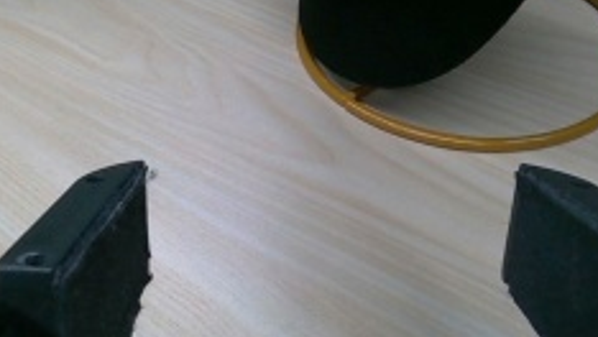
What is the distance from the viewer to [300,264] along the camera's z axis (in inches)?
7.54

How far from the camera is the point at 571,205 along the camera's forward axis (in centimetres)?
8.5

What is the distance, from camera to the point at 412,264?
0.191 metres

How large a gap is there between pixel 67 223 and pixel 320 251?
13.0cm

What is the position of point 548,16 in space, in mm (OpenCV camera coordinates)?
(126, -77, 284)

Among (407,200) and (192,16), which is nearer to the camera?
(407,200)

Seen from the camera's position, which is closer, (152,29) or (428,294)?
(428,294)

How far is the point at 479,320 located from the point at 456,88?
4.38 inches

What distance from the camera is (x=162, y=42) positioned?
0.911 ft

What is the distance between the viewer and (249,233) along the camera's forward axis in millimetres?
200

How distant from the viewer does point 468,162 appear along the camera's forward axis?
0.726ft

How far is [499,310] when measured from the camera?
0.589 ft

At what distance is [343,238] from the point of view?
0.199 m

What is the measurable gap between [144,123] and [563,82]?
186mm

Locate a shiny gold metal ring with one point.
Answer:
(553, 121)

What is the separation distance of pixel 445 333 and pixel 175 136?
0.428 feet

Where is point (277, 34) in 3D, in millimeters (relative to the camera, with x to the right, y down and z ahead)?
(-11, -68, 279)

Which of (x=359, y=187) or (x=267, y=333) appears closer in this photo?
(x=267, y=333)
